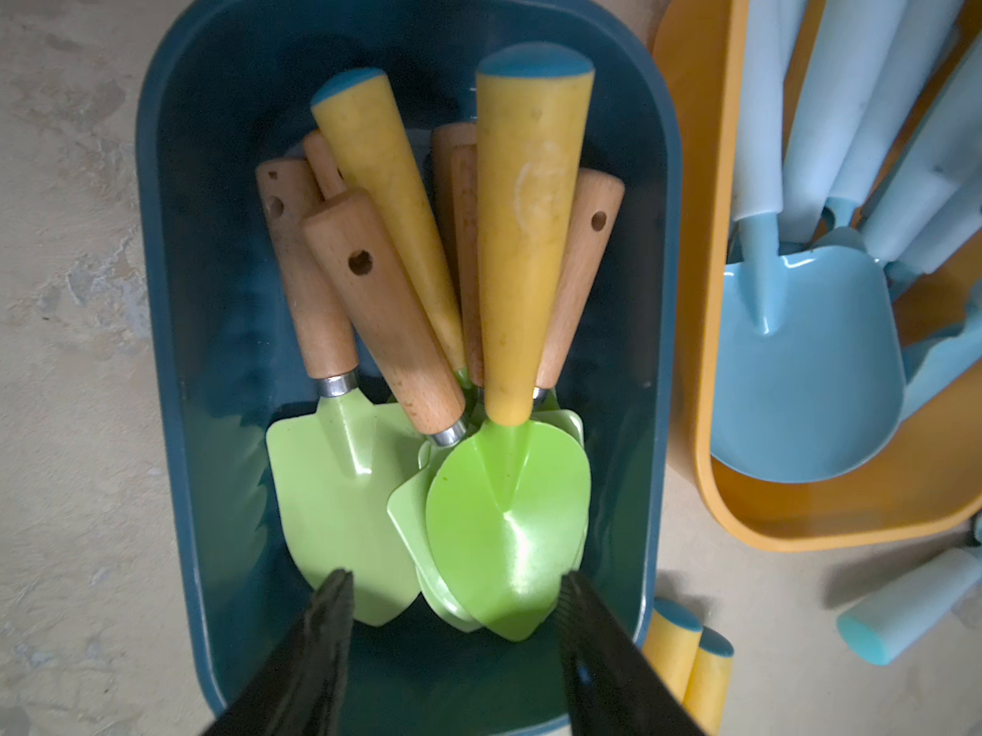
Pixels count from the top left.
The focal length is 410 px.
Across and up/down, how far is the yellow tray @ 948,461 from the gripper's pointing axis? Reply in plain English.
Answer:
Shift 22.3 cm right and 3.7 cm down.
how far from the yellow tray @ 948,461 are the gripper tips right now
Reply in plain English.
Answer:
About 24.2 cm straight-line.
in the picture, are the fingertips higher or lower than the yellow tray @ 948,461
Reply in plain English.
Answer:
The fingertips are lower in the picture.
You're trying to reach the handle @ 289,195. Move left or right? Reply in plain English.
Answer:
Should be left.
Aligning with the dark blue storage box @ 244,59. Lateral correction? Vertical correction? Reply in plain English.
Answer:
It needs 6.6 cm left and 10.7 cm up.
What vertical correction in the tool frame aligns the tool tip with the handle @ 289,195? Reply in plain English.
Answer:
Just 7.0 cm up.
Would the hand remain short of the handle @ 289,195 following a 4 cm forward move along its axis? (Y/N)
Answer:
Y
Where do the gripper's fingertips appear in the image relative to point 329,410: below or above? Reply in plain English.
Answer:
In the image, the gripper's fingertips are below point 329,410.
